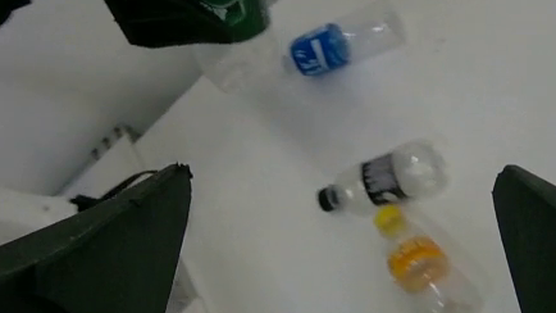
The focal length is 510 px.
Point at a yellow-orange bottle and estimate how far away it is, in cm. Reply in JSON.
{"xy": [446, 300], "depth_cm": 52.1}
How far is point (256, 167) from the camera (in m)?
0.742
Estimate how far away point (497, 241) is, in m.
0.527
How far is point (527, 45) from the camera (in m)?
0.631
